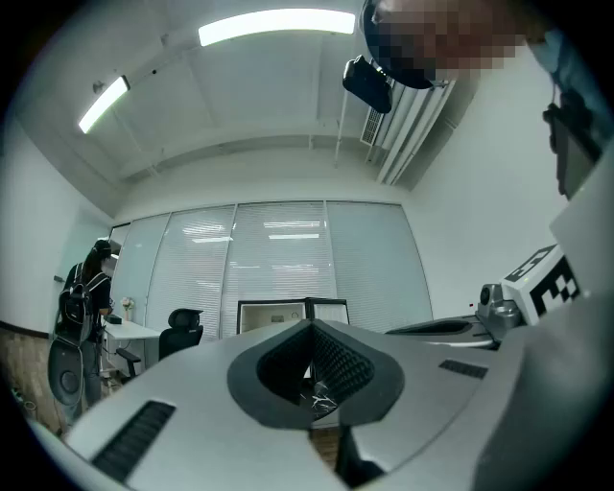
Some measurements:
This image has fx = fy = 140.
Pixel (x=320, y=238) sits 1.5 metres from the camera.
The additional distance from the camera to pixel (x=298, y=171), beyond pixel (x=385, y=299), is 0.5 metres.
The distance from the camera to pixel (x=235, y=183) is 1.7 metres.
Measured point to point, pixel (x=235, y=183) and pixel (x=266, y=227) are 0.9 metres apart.
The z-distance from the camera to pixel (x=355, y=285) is 1.3 metres.
